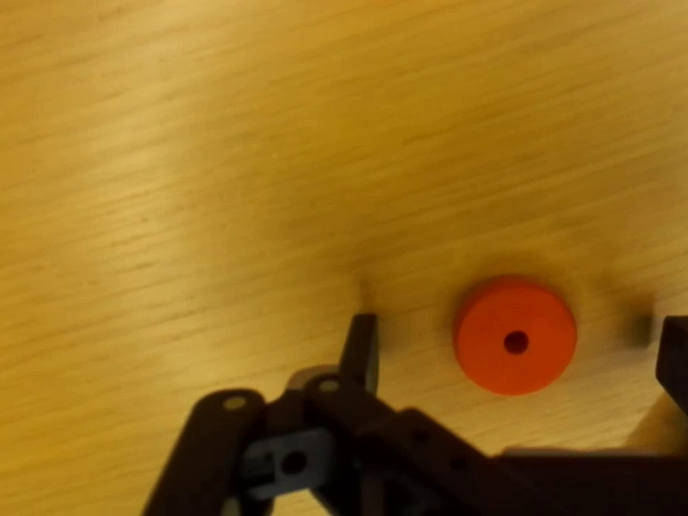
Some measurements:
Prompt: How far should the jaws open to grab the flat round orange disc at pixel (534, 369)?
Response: 3.6 cm

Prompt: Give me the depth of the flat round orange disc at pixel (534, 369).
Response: 15.7 cm

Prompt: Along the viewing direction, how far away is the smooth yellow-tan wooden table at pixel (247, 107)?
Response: 14.3 cm

